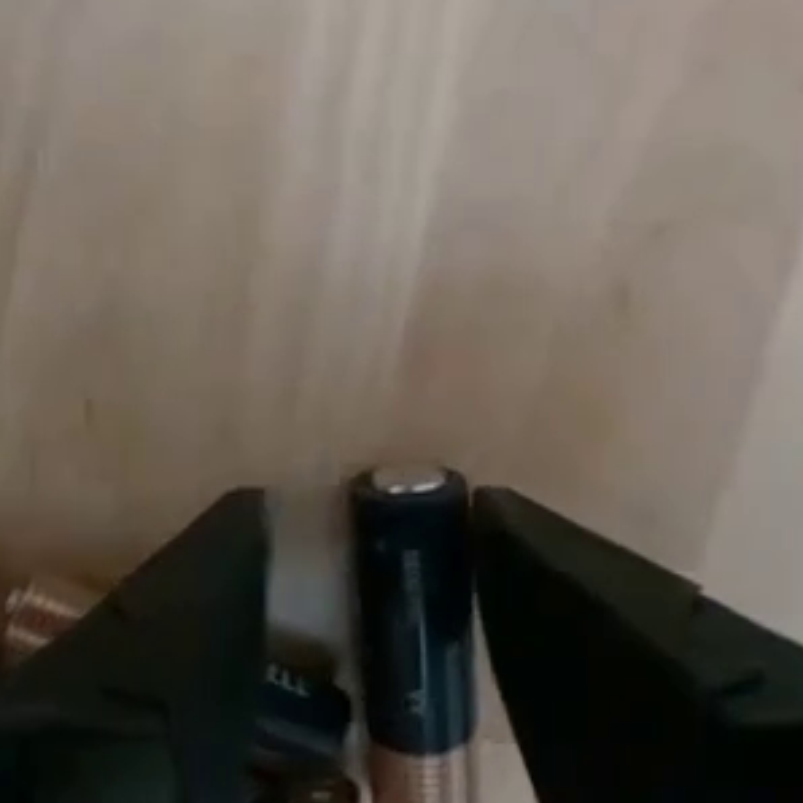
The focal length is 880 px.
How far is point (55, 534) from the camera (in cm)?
9.5
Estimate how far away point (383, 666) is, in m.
0.09
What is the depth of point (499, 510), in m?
0.09
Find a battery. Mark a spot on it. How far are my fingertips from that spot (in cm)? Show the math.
Where the fingertips would meet: at (362, 523), depth ≈ 10.9 cm
Battery: at (410, 499), depth ≈ 9.2 cm
Forward = object depth − fingertip depth = 9.2 − 10.9 = -1.7 cm
Right of the fingertips ≈ 0.3 cm
Down from the fingertips ≈ -0.5 cm
Total distance = √(forward² + right² + down²) = √((-1.7)² + 0.3² + (-0.5)²) = 1.8 cm
